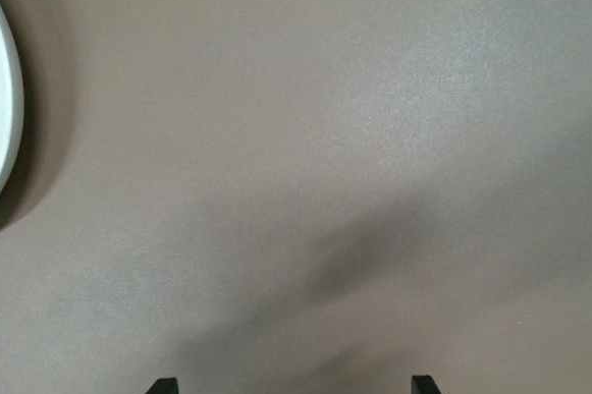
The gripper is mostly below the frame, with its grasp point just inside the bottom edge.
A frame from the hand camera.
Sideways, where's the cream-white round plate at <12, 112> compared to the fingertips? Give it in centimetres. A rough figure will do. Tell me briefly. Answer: Looks like 14 centimeters to the left.
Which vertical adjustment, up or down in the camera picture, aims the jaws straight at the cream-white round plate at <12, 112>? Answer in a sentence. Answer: That's a move up.
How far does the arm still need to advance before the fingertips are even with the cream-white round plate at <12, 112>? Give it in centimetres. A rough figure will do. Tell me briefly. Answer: Estimated 4 centimeters.
